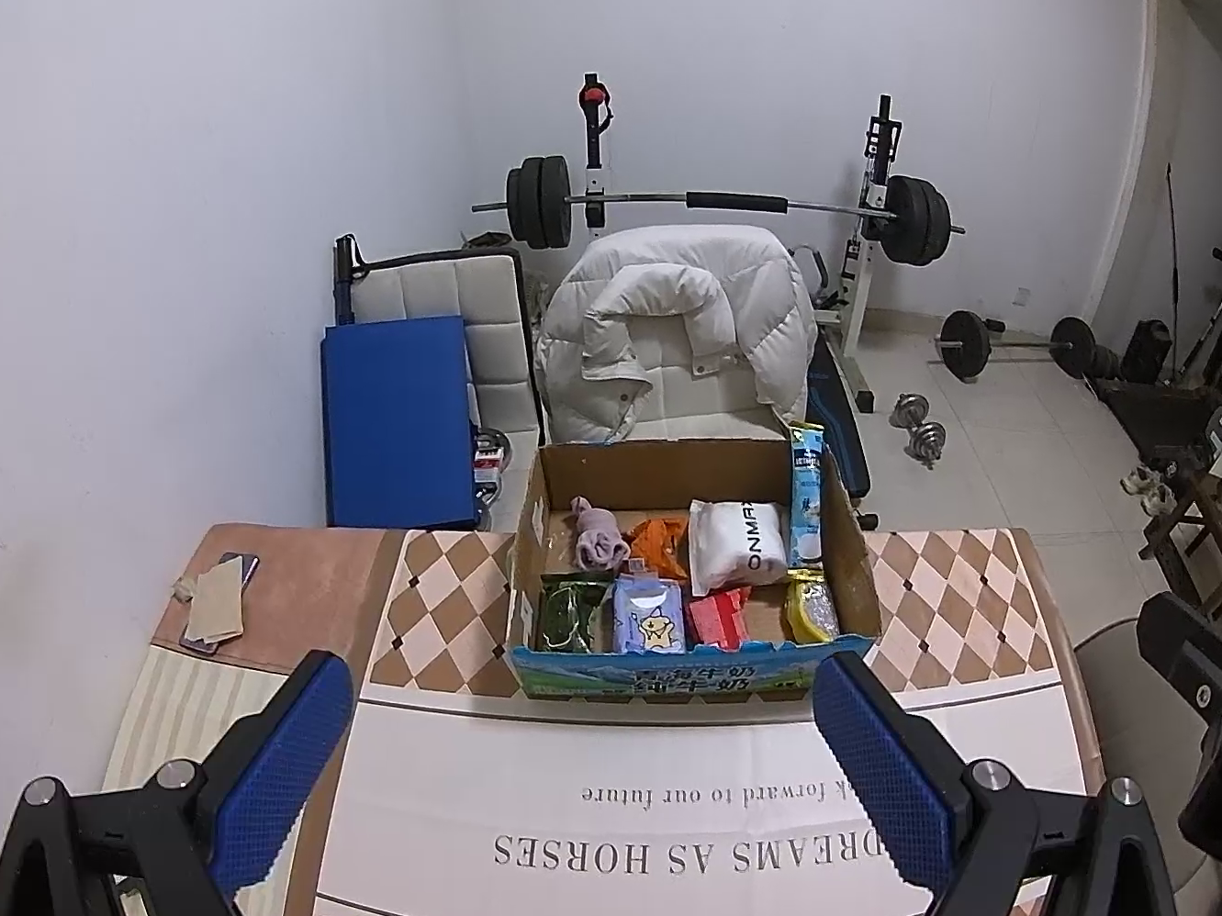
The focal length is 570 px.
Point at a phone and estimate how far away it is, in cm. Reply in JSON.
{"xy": [247, 568], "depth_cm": 65.3}
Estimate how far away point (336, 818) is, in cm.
44.5
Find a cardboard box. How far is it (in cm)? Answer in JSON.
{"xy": [691, 679], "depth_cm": 47.9}
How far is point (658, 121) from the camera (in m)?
1.645
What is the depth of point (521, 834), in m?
0.437
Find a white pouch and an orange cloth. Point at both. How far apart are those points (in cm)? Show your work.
White pouch: at (742, 541), depth ≈ 55.5 cm
Orange cloth: at (659, 541), depth ≈ 58.3 cm
Offset in the image plane ≈ 8.2 cm
Depth offset = 58.3 - 55.5 = 2.8 cm
Distance = sqrt(offset in the image plane^2 + depth offset^2) = sqrt(8.2^2 + 2.8^2) = 8.7 cm
